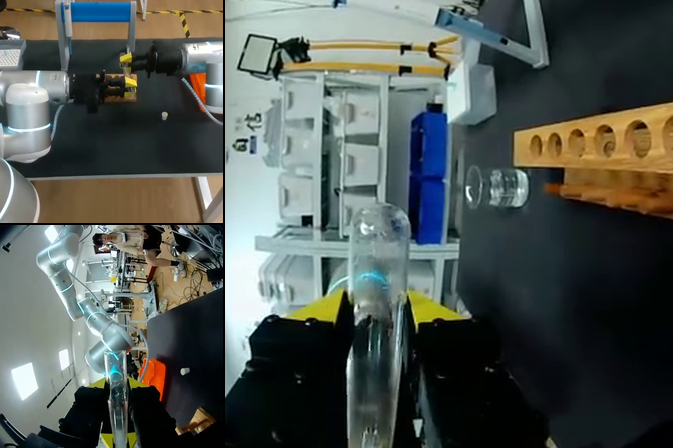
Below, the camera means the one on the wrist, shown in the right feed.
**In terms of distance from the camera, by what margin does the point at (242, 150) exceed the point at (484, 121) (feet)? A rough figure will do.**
About 4 feet.

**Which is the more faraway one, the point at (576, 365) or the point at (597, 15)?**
The point at (576, 365) is more distant.

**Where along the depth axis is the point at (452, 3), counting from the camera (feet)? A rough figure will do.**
7 feet.

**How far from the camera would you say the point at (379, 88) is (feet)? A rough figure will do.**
Looks like 6 feet.

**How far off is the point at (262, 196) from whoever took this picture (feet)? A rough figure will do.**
Around 7 feet.

